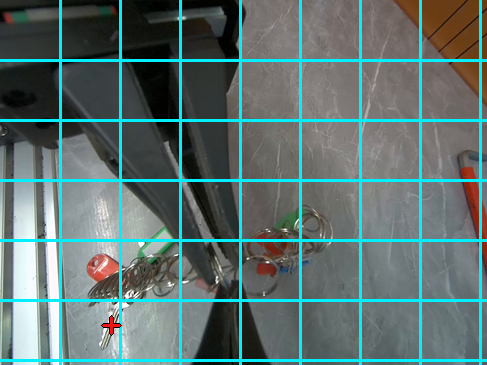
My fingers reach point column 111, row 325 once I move 4 inches to the left, 5 inches down and 2 inches forward.
